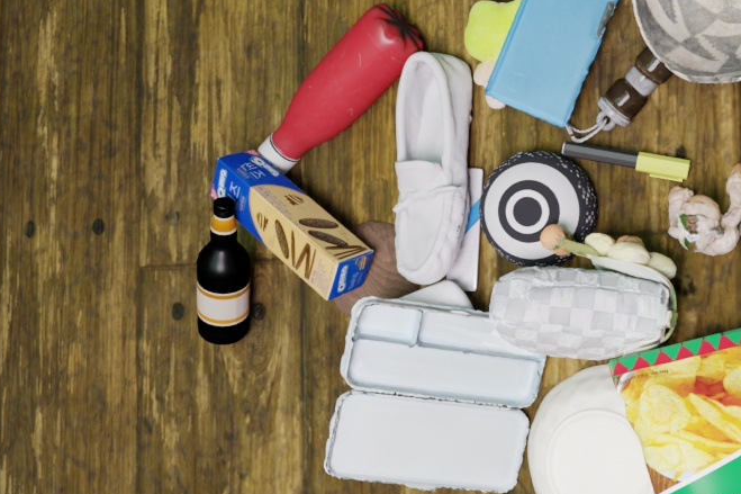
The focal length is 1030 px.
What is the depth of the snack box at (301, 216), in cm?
112.7
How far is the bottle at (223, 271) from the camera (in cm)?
115.8
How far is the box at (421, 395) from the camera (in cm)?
102.4
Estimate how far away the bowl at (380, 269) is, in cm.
113.9
